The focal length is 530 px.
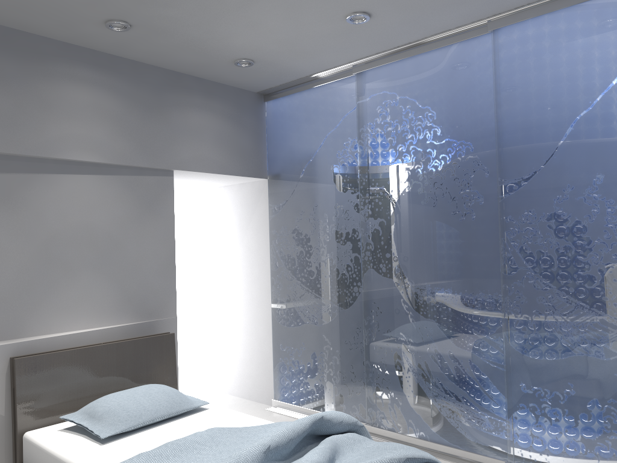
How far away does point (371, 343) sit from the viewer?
3.90 meters

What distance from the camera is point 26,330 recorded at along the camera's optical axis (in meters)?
3.23

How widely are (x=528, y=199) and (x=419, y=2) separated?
1284 mm

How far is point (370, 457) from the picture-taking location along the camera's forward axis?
230 cm

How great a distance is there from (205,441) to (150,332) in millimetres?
1420

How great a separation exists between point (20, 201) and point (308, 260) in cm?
212

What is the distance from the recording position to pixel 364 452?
7.95ft

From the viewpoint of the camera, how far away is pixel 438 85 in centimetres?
352

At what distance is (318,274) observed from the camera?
14.1ft

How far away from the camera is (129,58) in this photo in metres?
3.74

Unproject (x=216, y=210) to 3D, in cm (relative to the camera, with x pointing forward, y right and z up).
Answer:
(524, -91, 20)

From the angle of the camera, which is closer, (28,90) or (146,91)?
(28,90)

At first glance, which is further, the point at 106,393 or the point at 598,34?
the point at 106,393

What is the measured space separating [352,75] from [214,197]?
76.6 inches

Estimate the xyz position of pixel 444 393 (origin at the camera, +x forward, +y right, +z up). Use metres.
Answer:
(3.50, 0.89, -1.06)

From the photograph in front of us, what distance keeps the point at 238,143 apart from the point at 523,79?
7.54 feet

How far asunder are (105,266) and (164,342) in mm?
653

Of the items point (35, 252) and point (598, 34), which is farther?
point (35, 252)

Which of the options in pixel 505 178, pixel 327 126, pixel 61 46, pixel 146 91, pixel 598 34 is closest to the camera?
pixel 598 34

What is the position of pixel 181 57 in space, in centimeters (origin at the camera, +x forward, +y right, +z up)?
(375, -89, 122)

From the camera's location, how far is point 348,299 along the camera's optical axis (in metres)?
4.08

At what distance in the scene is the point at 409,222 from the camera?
3.68 metres

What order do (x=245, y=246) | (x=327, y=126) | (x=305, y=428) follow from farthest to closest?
(x=245, y=246) → (x=327, y=126) → (x=305, y=428)
